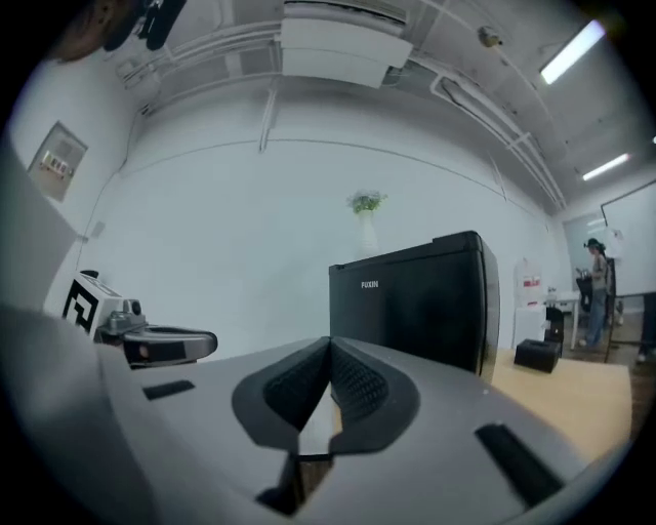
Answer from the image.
Input: Depth reading at the surface at (x=416, y=318)?
Output: 23.7 cm.
Input: Tell me whether the surface at (x=325, y=120) is closer to the camera than the surface at (x=228, y=204).
Output: No.
Input: Can you estimate how far the surface at (x=325, y=120) is from the surface at (x=228, y=204)?
Output: 101.5 cm.
Input: depth from camera for the surface at (x=436, y=312)
Output: 21.0 cm.
Input: i need the depth for the surface at (x=247, y=320)
Output: 70.3 cm.
Input: Could you check if the surface at (x=206, y=326) is closer to the camera than 40 cm?
Output: No.
Input: How far away from the viewer does the surface at (x=238, y=130) sit?
Output: 88.0 cm.
Input: distance the surface at (x=247, y=320) and the surface at (x=206, y=326)
Output: 25.0 cm.
